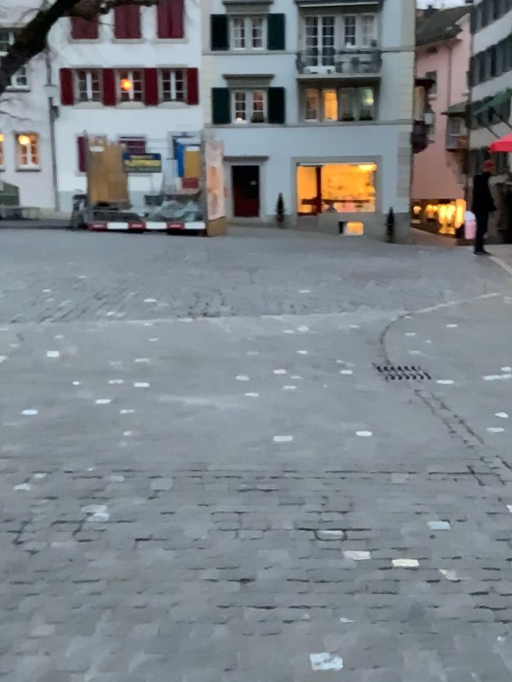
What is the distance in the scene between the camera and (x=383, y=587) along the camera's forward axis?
10.5ft

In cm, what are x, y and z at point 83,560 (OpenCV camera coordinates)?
(-62, 79, 338)

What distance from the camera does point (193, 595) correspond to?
3095mm

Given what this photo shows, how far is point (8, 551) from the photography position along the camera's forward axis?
136 inches

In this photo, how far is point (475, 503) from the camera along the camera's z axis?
4.05m

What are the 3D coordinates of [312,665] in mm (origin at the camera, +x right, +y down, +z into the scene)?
(160, 923, 2632)

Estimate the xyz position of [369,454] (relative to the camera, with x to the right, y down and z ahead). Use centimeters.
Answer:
(58, 58, 475)

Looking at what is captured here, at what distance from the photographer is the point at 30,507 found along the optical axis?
393 centimetres

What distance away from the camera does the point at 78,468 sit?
176 inches

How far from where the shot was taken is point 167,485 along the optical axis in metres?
4.24

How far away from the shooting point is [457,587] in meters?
3.19

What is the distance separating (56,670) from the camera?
258 cm
